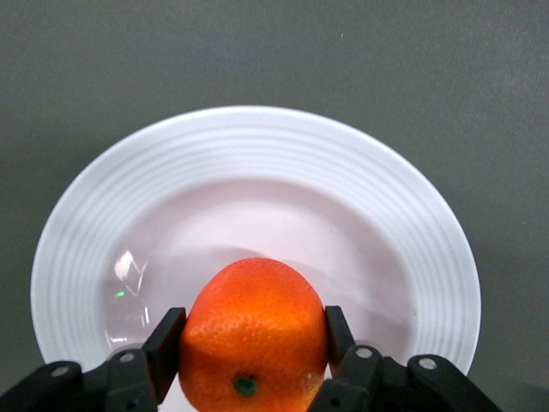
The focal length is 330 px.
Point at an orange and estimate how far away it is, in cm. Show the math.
Pixel: (254, 341)
Endpoints: (182, 334), (326, 334)
Apparent span = 326 − 182 = 144 px
Real span ≈ 5.8 cm
Distance from the camera = focal length × real span / apparent span = 330 × 5.8 / 144 = 13.3 cm
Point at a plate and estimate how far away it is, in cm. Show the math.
Pixel: (207, 189)
Endpoints: (41, 237), (466, 240)
Apparent span = √((466 − 41)² + (240 − 237)²) = 425 px
Real span ≈ 20.1 cm
Distance from the camera = focal length × real span / apparent span = 330 × 20.1 / 425 = 15.6 cm
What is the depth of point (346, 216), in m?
0.164
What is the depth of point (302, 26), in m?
0.156
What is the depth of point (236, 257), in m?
0.178
